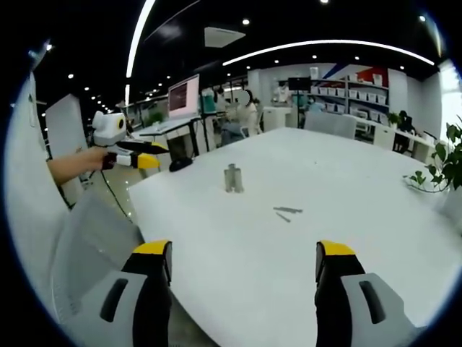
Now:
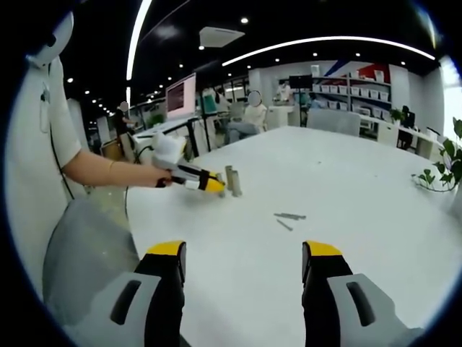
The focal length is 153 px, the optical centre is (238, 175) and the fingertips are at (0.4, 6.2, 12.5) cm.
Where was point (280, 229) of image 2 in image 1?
[279, 222]
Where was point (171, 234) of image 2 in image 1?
[176, 228]
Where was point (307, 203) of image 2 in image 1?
[304, 199]
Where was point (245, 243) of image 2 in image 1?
[247, 234]
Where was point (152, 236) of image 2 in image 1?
[159, 230]
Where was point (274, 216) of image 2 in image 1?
[274, 210]
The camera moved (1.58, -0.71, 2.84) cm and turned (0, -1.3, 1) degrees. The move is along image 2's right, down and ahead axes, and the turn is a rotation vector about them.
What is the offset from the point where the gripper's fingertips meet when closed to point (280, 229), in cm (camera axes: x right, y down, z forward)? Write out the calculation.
Match in image 1: (279, 222)
Lens distortion: small
Corrected for the turn = (279, 222) rotated by (0, 1.3, -1) degrees = (284, 222)
Parallax in y = 222 - 229 = -7 px, too small to triangulate
Depth by eye ≈ 26.9 cm
Right of the camera ≈ 7.8 cm
Down from the camera ≈ 10.0 cm
Offset = (right, down, depth) - fingertips = (7.8, 10.0, 26.9) - (0.4, 6.2, 12.5) = (7.4, 3.8, 14.4) cm
Is that point where the fingertips would close? no
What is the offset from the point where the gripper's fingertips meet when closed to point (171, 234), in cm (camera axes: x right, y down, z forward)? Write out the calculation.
Match in image 1: (176, 228)
Lens distortion: too large to triangulate
Depth by eye ≈ 28.2 cm
Right of the camera ≈ -14.1 cm
Down from the camera ≈ 12.3 cm
Offset = (right, down, depth) - fingertips = (-14.1, 12.3, 28.2) - (0.4, 6.2, 12.5) = (-14.5, 6.1, 15.7) cm
Is that point where the fingertips would close? no
